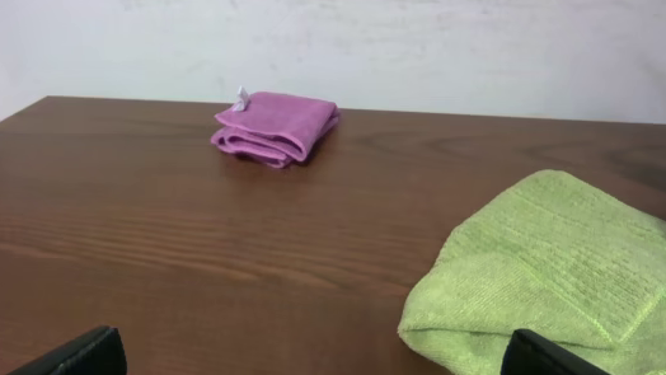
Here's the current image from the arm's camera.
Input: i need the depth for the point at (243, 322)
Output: 29.1 cm
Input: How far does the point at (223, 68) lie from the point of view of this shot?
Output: 64.4 cm
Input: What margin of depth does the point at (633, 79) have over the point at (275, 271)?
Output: 24.1 cm
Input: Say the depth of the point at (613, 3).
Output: 53.2 cm
